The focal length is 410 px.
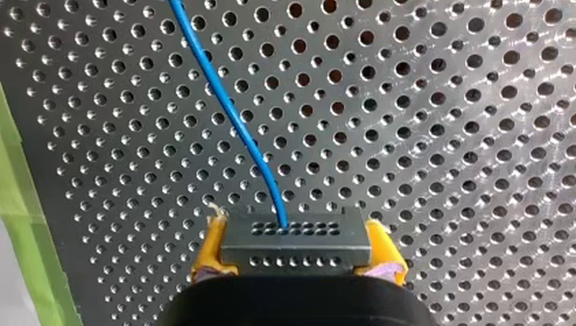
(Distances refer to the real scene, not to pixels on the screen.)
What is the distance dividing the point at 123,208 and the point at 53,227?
6.8cm

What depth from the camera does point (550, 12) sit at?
22.7 centimetres

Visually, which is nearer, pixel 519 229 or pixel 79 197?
pixel 519 229

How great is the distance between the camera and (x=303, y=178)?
0.286 m

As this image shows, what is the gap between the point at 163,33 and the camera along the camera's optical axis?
0.855ft

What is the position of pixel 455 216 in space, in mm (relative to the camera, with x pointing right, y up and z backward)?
(114, -36, -280)

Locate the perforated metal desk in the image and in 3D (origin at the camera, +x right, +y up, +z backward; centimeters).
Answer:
(441, 135), at (9.7, 1.7, -26.1)

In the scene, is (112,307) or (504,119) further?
(112,307)

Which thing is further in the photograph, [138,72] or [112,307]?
[112,307]

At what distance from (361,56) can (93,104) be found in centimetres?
18.4

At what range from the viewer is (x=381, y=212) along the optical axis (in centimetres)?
28.7

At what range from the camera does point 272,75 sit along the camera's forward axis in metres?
0.261

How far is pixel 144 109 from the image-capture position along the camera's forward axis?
11.20 inches

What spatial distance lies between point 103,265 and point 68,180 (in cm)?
7.8

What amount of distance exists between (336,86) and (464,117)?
0.081 meters

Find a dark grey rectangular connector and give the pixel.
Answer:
(296, 240)

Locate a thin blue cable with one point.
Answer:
(227, 107)

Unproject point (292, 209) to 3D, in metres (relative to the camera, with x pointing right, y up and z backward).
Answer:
(0.003, -0.034, -0.296)

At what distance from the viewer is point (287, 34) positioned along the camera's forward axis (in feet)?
0.821

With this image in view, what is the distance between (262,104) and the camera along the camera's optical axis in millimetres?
269
